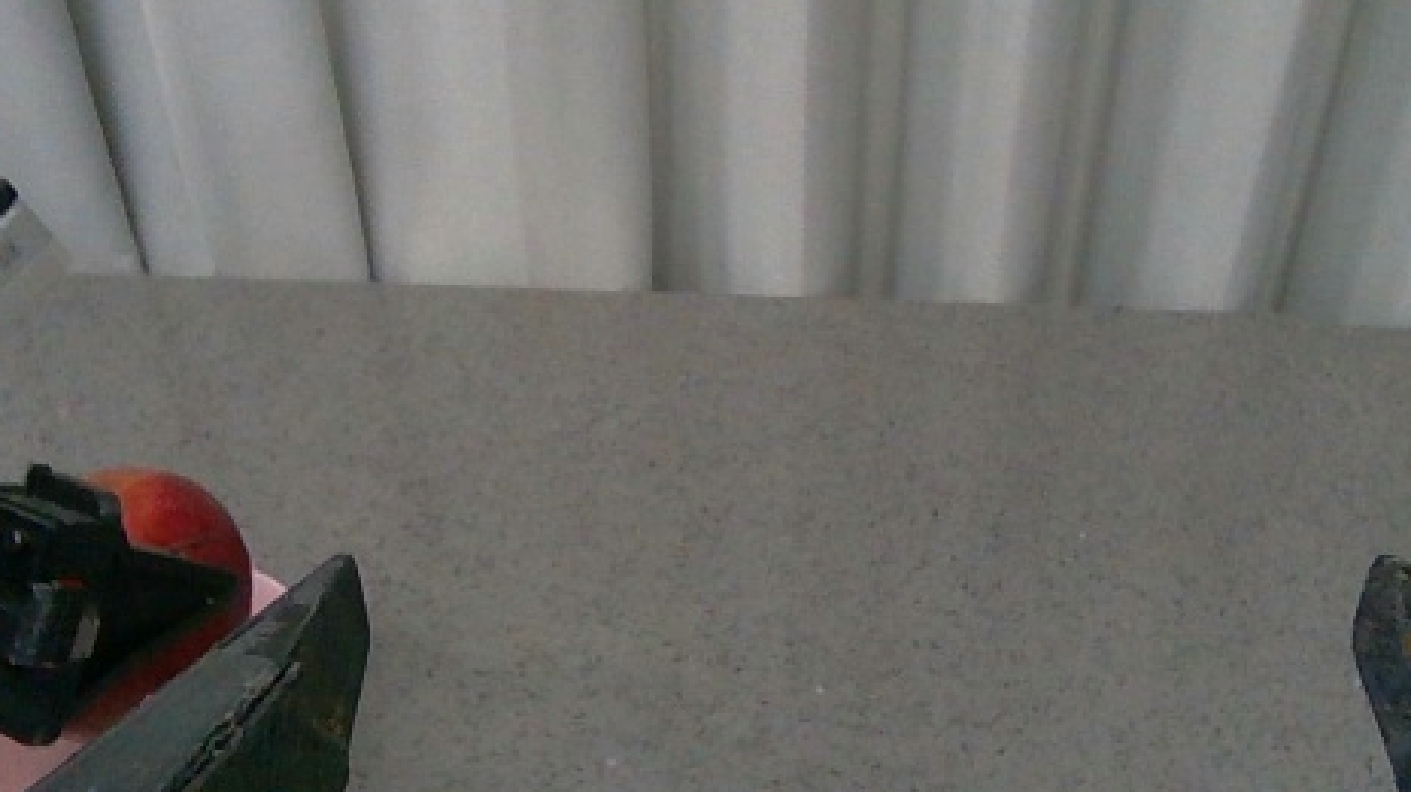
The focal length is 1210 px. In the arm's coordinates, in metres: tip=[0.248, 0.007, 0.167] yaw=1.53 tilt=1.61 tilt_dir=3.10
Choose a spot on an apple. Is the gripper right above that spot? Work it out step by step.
Apple: at (165, 520)
Going straight down, the gripper lands: below the picture
Offset right in the picture ~ -0.184 m
Offset up in the picture ~ 0.212 m
Picture right, in the arm's axes = (cos(yaw), sin(yaw)) = (cos(1.53), sin(1.53)) = (0.041, 0.999)
Picture up, in the arm's axes = (-sin(yaw), cos(yaw)) = (-0.999, 0.041)
Move = offset right * picture right + offset up * picture up = -0.184 * (0.041, 0.999) + 0.212 * (-0.999, 0.041) = (-0.219, -0.175) m
Goal = tip + move = (0.248, 0.007) + (-0.219, -0.175) = (0.029, -0.168) m
Distance to move = sqrt((-0.219)**2 + (-0.175)**2) = 0.280 m
Lined up (within 0.02 m)? 0.280 >= 0.02, so no
